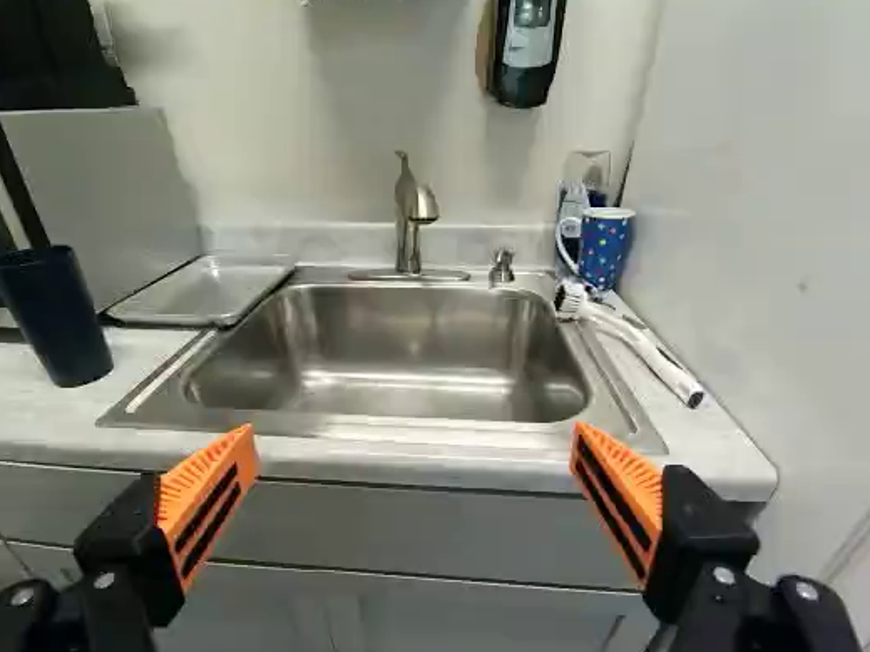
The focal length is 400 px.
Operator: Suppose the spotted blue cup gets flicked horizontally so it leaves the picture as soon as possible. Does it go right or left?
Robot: right
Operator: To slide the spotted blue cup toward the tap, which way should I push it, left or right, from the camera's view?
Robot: left
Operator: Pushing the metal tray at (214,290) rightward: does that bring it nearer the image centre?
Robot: yes
